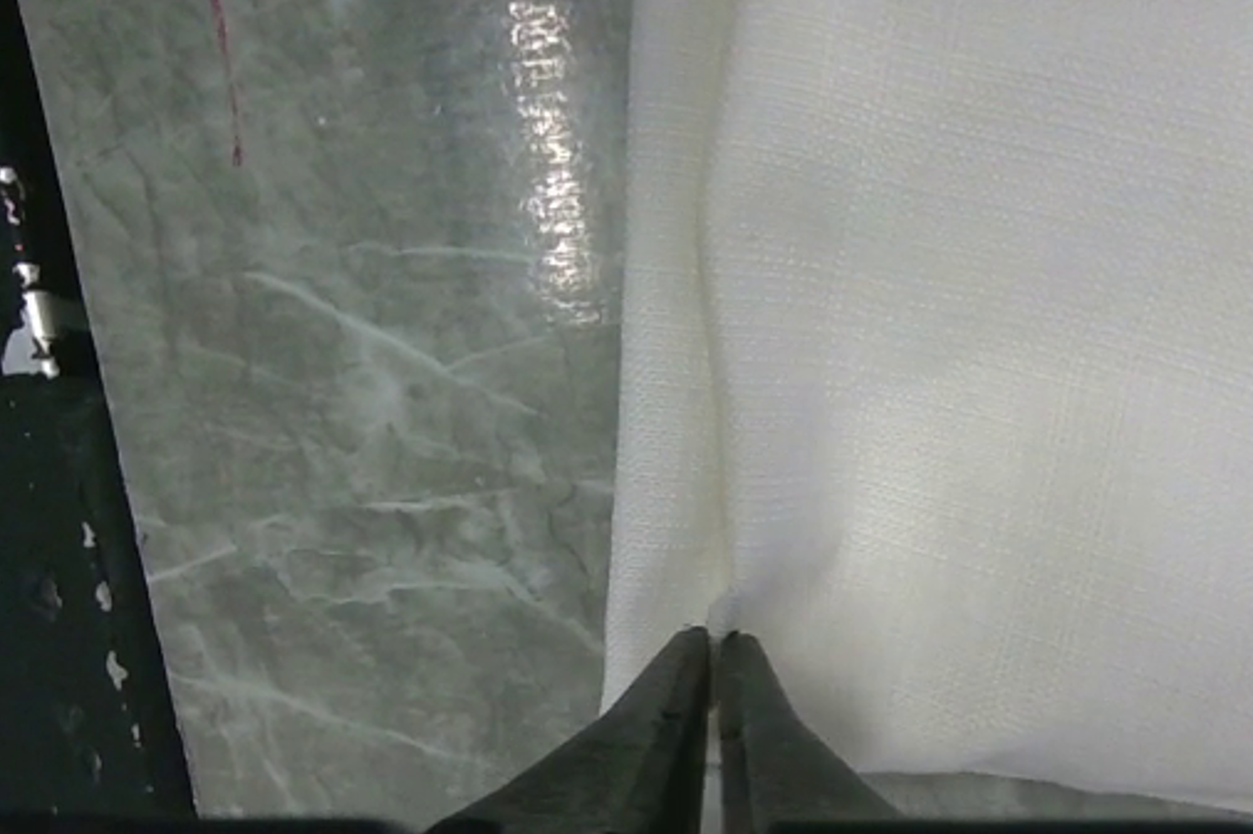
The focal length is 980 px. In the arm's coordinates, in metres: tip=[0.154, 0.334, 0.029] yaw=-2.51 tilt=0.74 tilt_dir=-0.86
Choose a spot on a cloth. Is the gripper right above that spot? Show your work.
Cloth: at (1070, 300)
Spot straight below the gripper: (712, 657)
Offset right in the image: about 0.054 m
Offset up in the image: about 0.053 m
Image right, in the arm's axes = (cos(yaw), sin(yaw)) = (cos(-2.51), sin(-2.51)) = (-0.807, -0.590)
Image up, in the arm's axes = (-sin(yaw), cos(yaw)) = (0.590, -0.807)
Move = offset right * image right + offset up * image up = 0.054 * (-0.807, -0.590) + 0.053 * (0.590, -0.807) = (-0.012, -0.075) m
Goal = tip + move = (0.154, 0.334) + (-0.012, -0.075) = (0.142, 0.259) m
Distance to move = sqrt((-0.012)^2 + (-0.075)^2) = 0.076 m
Lined up (within 0.02 m)? 0.076 >= 0.02, so no
